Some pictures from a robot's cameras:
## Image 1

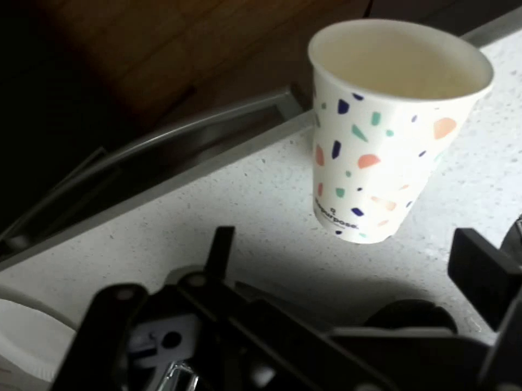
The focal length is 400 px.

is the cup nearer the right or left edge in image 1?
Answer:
Right
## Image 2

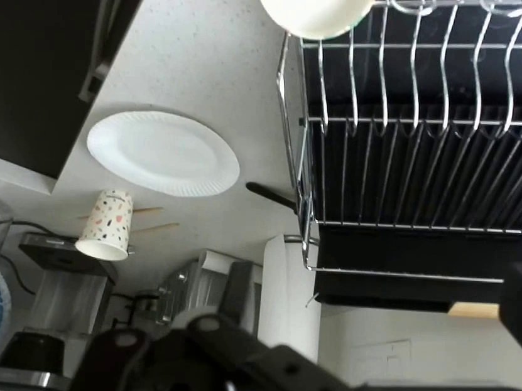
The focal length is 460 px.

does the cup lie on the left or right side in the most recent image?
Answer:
Left
